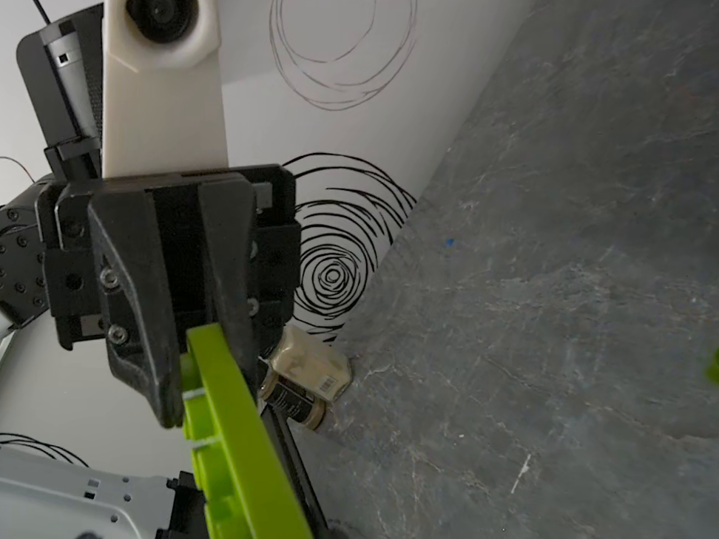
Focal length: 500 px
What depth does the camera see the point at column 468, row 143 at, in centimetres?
About 62.1 centimetres.
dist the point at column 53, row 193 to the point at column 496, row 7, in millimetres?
About 687 millimetres.
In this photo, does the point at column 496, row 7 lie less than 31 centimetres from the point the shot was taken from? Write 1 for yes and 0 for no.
0
